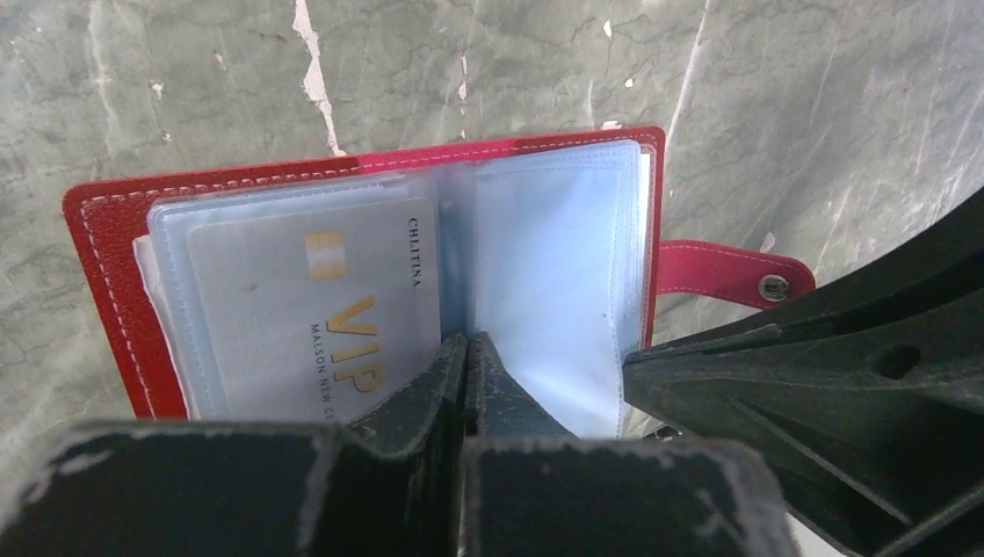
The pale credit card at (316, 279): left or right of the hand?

left

